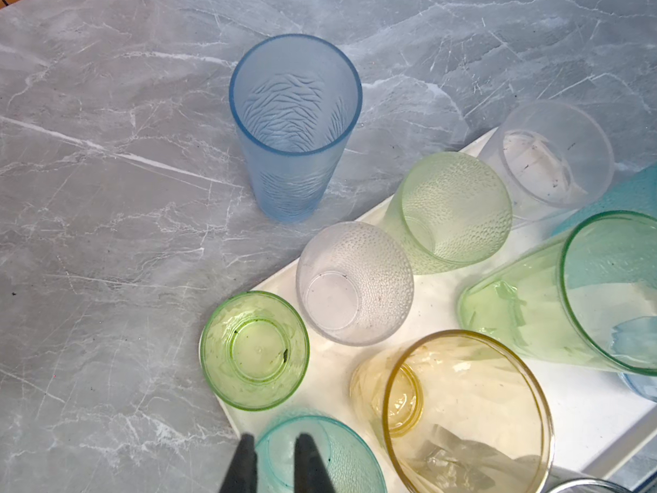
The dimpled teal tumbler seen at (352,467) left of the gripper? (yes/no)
no
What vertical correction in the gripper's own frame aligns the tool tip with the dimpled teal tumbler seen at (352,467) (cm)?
down: 9.9
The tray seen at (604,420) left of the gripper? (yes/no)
no
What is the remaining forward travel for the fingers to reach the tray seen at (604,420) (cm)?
14.8
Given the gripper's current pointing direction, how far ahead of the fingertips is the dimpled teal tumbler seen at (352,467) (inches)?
2.5
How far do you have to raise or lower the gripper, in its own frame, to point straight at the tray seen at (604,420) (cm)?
down: 17.1
